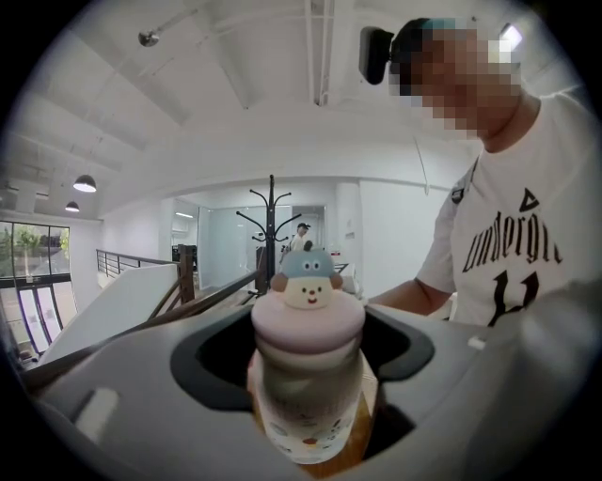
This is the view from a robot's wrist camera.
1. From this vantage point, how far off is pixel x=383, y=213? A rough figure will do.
163 centimeters
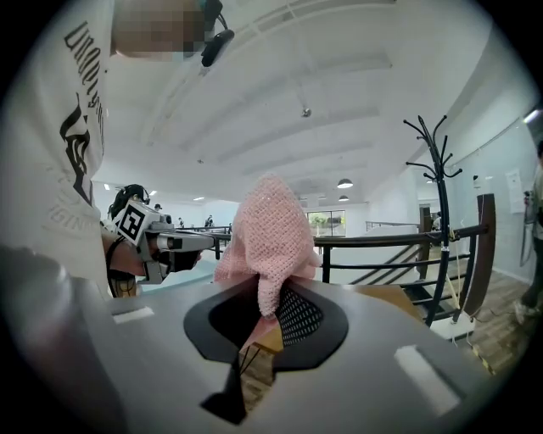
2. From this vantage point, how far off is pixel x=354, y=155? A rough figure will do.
402 centimeters
